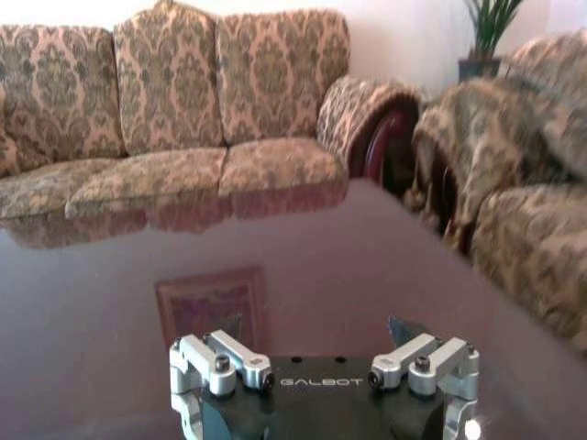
Question: Please tell me the depth of the surface at (499, 214) as seen from the camera.
A: 122.0 cm B: 85.0 cm
Answer: B: 85.0 cm

Question: Please tell me the depth of the surface at (348, 109) as seen from the camera.
A: 127.8 cm B: 84.7 cm
Answer: A: 127.8 cm

Question: Please tell me the depth of the surface at (105, 246) as seen from the camera.
A: 33.9 cm B: 122.7 cm C: 64.5 cm D: 17.8 cm
Answer: C: 64.5 cm

Question: Please tell me the depth of the surface at (475, 34) as seen from the camera.
A: 274.6 cm B: 190.2 cm
Answer: B: 190.2 cm

Question: Please tell me the depth of the surface at (521, 103) as seen from the camera.
A: 167.3 cm B: 94.8 cm
Answer: B: 94.8 cm

Question: Please tell me the depth of the surface at (281, 214) as seen from the camera.
A: 39.0 cm B: 72.0 cm C: 132.8 cm
Answer: B: 72.0 cm

Question: Taking depth into account, what's the distance between the surface at (105, 246) and the surface at (521, 103)?
A: 122.3 cm B: 74.0 cm
Answer: A: 122.3 cm

